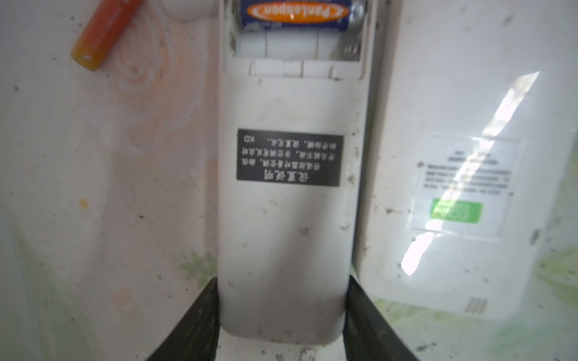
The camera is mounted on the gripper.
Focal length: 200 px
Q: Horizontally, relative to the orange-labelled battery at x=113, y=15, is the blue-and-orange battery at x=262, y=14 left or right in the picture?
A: right
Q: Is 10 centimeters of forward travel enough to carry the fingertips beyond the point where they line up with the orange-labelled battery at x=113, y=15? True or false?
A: true
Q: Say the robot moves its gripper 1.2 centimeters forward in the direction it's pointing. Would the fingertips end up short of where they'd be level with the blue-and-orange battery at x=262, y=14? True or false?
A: true
